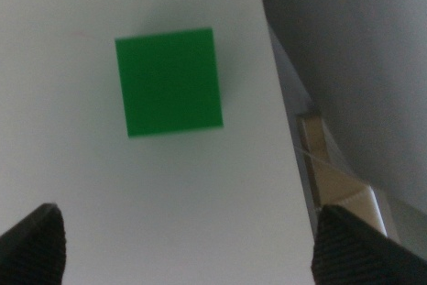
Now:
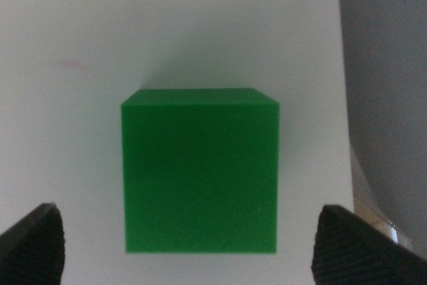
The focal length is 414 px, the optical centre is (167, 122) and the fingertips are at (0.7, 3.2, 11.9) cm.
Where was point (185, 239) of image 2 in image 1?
[165, 123]
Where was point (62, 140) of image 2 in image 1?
[79, 90]
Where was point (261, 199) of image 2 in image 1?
[209, 92]
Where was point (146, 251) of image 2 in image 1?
[142, 134]
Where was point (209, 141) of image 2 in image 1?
[174, 60]
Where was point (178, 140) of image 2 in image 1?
[154, 62]
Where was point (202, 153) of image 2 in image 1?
[170, 68]
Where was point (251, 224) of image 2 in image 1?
[205, 109]
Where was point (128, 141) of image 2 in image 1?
[124, 66]
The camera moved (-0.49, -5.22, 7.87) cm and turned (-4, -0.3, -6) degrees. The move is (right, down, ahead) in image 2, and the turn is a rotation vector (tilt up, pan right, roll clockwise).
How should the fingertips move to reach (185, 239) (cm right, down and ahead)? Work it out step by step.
Match in image 1: (165, 123)
Lens distortion: small
Without the rotation = (165, 123) rotated by (4, 0.3, 6) degrees = (169, 94)
Parallax in y = 94 - 239 = -145 px
Pixels from centre = 94 - 122 = -28 px
Depth = (focal length * move down - pixels from centre * move ahead) / parallax = (414 * (-5.22) - (-28) * 7.87) / (-145) = (-2161.08 - (-220.36)) / (-145) = -1940.72 / (-145) = 13.4 cm
Right of the camera = (x - centre x) * depth / focal length = (185 - 167) * 13.4 / 414 = 0.6 cm
Down from the camera = (y - centre y) * depth / focal length = (239 - 122) * 13.4 / 414 = 3.8 cm
From the fingertips = (right, down, depth) - fingertips = (0.6, 3.8, 13.4) - (0.7, 3.2, 11.9) = (-0.1, 0.6, 1.5) cm
Is that point where the fingertips would close? maybe
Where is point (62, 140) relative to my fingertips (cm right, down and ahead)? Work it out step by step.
Match in image 1: (79, 90)
Lens distortion: small
Without the rotation = (79, 90) rotated by (4, 0.3, 6) degrees = (86, 52)
Parallax in y = 52 - 140 = -88 px
Pixels from centre = 52 - 122 = -70 px
Depth = (focal length * move down - pixels from centre * move ahead) / parallax = (414 * (-5.22) - (-70) * 7.87) / (-88) = (-2161.08 - (-550.9)) / (-88) = -1610.18 / (-88) = 18.3 cm
Right of the camera = (x - centre x) * depth / focal length = (62 - 167) * 18.3 / 414 = -4.6 cm
Down from the camera = (y - centre y) * depth / focal length = (140 - 122) * 18.3 / 414 = 0.8 cm
From the fingertips = (right, down, depth) - fingertips = (-4.6, 0.8, 18.3) - (0.7, 3.2, 11.9) = (-5.3, -2.4, 6.4) cm
Is that point where the fingertips would close? no
